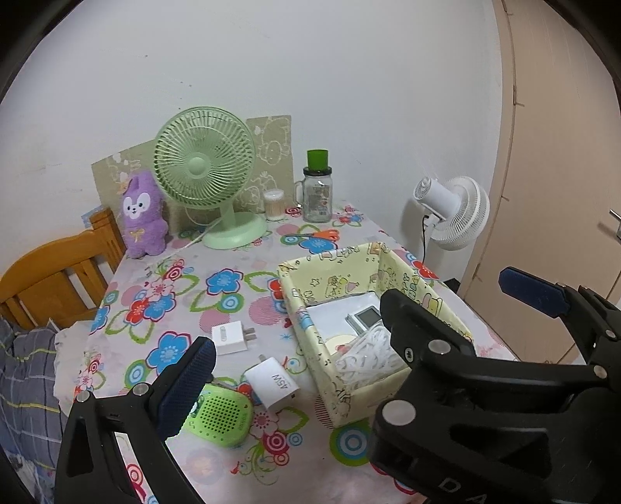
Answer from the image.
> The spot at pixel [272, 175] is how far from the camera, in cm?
Estimated at 64.0 centimeters.
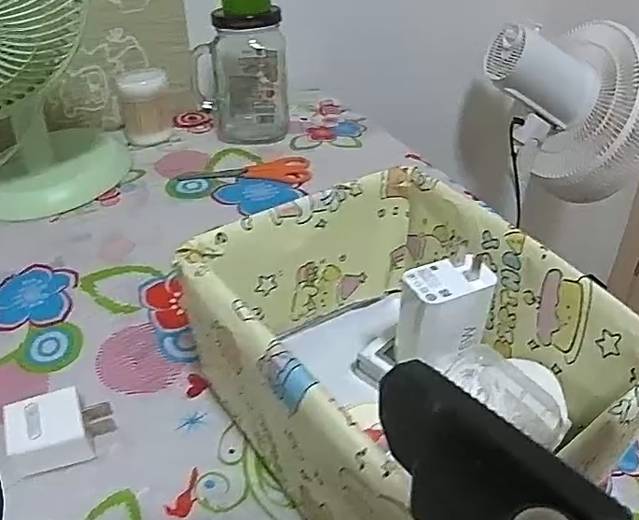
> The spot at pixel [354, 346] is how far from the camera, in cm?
Estimated at 34.2 centimeters.
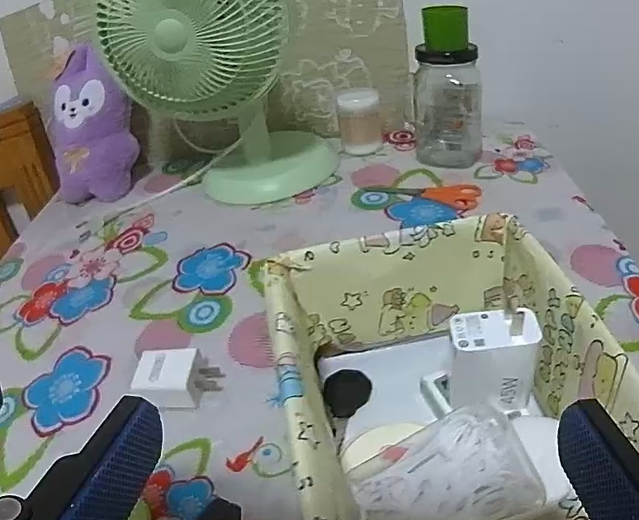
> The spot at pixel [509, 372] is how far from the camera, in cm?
Estimated at 24.5 centimeters.
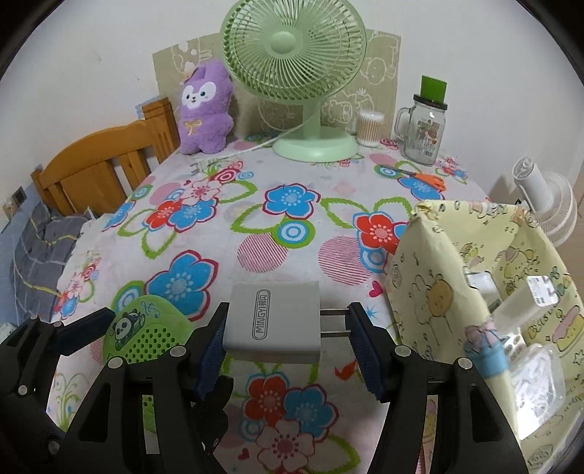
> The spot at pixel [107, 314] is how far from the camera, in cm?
Estimated at 11.3 centimeters.
